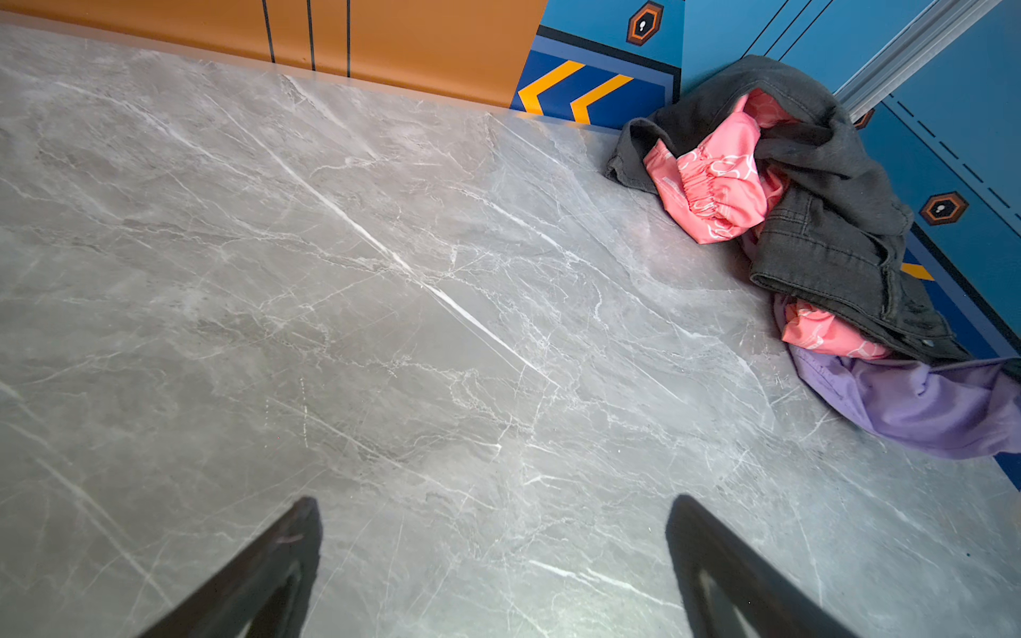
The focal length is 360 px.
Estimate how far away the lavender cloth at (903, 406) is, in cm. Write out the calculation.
True size ≈ 8.4 cm
Edge pixels: (901, 443), (907, 360)
Size in the image = √((907 - 901)² + (443 - 360)²) = 83 px
Distance = focal length · true size / size in the image = 360 · 8.4 / 83 = 36.4 cm
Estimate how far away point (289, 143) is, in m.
0.308
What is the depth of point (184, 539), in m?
0.176
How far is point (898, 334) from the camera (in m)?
0.368
